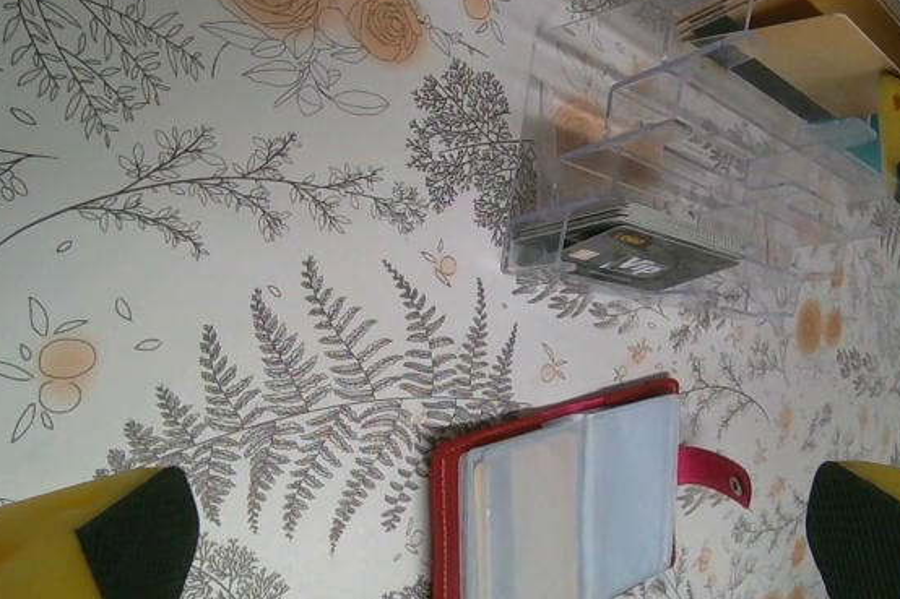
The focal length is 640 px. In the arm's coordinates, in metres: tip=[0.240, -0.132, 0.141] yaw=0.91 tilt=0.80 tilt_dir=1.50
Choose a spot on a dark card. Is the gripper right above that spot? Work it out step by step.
Dark card: at (629, 257)
Where the gripper would land: (223, 366)
Gap right in the picture ≈ 0.151 m
Gap up in the picture ≈ 0.030 m
Picture right, in the arm's axes = (cos(yaw), sin(yaw)) = (cos(0.91), sin(0.91)) = (0.614, 0.790)
Picture up, in the arm's axes = (-sin(yaw), cos(yaw)) = (-0.790, 0.614)
Move = gap right · picture right + gap up · picture up = 0.151 · (0.614, 0.790) + 0.030 · (-0.790, 0.614) = (0.069, 0.138) m
New position = tip + move = (0.240, -0.132) + (0.069, 0.138) = (0.309, 0.006) m
Distance to move = √(0.069² + 0.138²) = 0.154 m
Lined up (within 0.02 m)? 0.154 ≥ 0.02, so no
